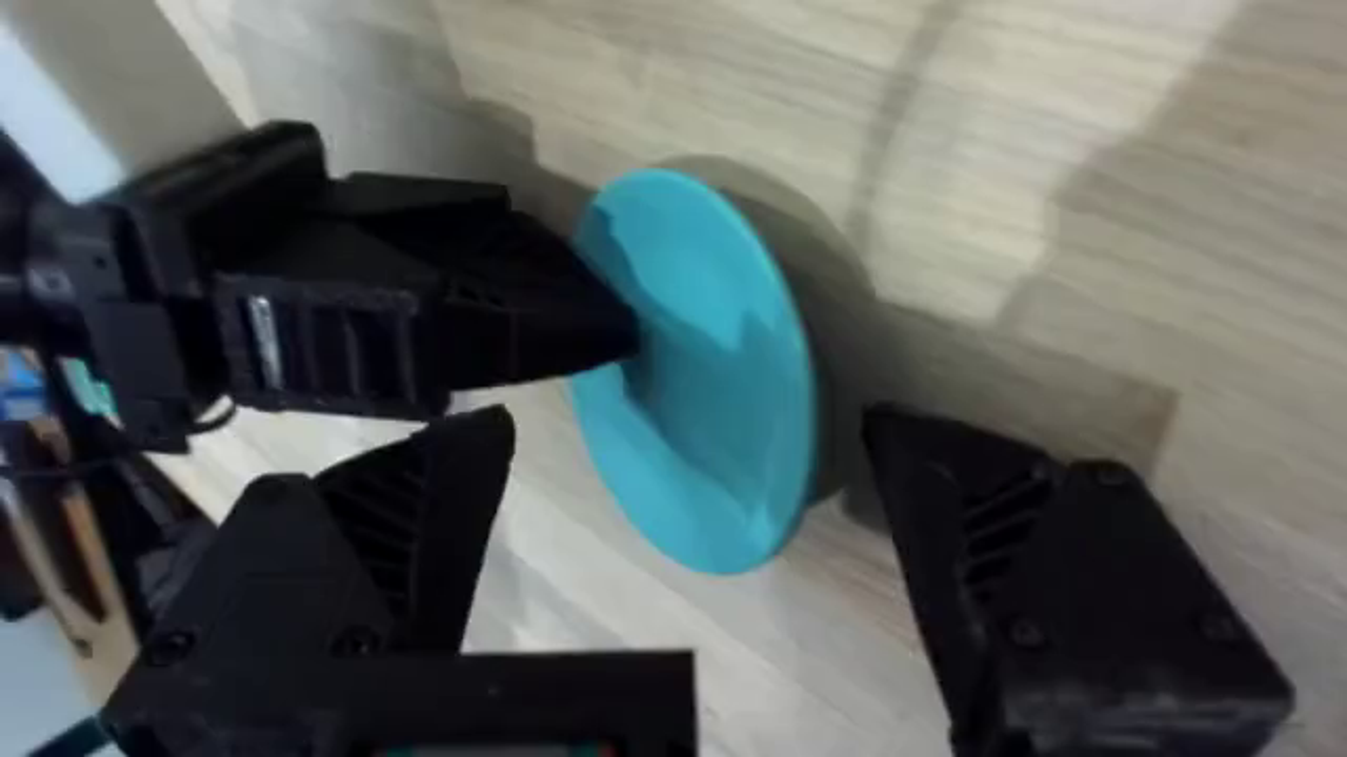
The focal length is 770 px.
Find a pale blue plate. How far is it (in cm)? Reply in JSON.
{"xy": [699, 413], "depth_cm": 21.7}
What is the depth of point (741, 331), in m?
0.195
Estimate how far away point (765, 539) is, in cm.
19.8
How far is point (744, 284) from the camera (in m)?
0.188
